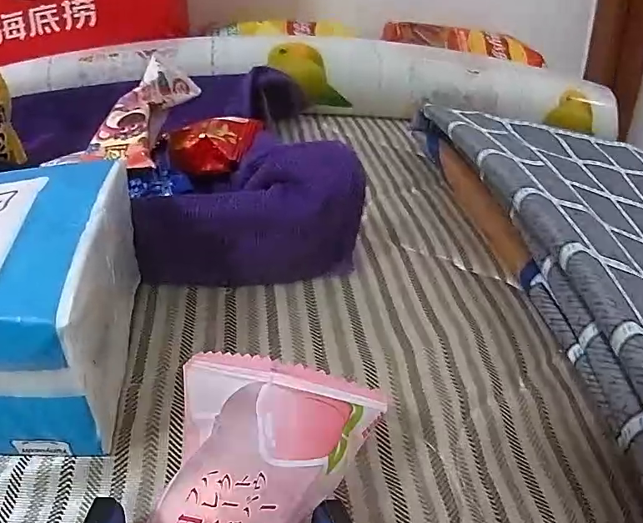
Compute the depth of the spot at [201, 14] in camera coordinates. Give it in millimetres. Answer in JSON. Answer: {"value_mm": 479}
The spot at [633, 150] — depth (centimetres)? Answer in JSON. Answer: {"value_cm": 34.6}
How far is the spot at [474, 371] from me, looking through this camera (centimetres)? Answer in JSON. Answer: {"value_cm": 18.0}
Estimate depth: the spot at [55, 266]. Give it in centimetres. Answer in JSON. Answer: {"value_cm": 11.5}
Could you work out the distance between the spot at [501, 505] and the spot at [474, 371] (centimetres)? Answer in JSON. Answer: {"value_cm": 5.5}
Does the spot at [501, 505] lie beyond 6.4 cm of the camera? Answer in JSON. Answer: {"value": true}
